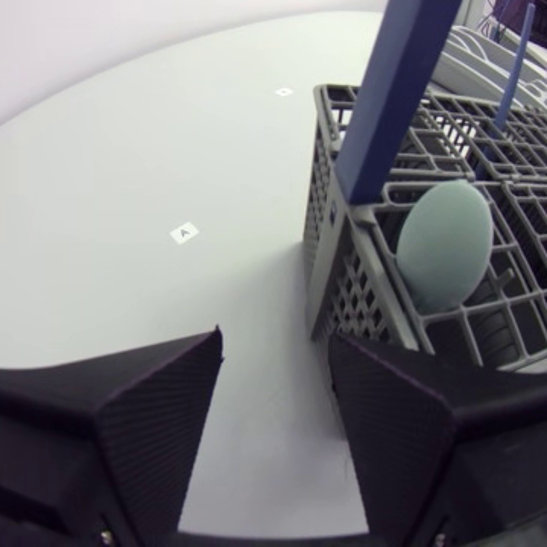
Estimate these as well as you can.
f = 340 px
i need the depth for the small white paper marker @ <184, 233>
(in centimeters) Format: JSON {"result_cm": 24.9}
